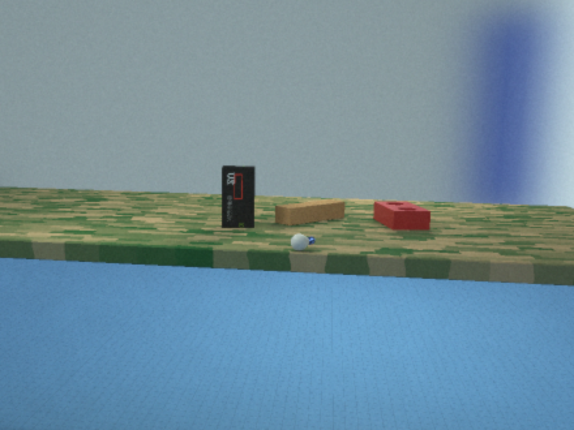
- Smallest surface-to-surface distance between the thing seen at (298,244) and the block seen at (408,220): 228 millimetres
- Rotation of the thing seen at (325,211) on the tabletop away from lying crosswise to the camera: 45°
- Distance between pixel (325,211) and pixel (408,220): 162 millimetres
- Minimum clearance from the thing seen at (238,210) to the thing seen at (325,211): 52 millimetres
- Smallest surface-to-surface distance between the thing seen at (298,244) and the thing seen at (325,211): 186 millimetres
